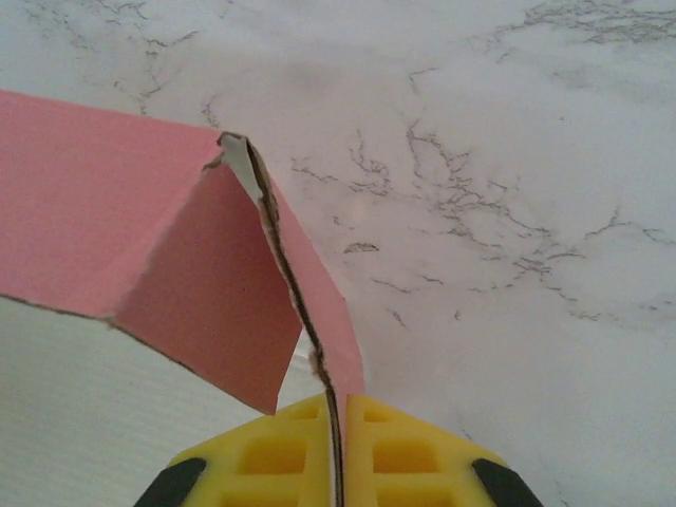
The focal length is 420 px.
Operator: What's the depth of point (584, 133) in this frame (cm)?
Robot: ~17.9 centimeters
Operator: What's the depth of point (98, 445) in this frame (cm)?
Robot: ~17.7 centimeters
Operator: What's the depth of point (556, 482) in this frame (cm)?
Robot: ~15.2 centimeters
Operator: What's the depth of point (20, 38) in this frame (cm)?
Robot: ~23.4 centimeters
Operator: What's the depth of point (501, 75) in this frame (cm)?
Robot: ~19.0 centimeters
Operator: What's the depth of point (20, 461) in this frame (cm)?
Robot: ~18.0 centimeters
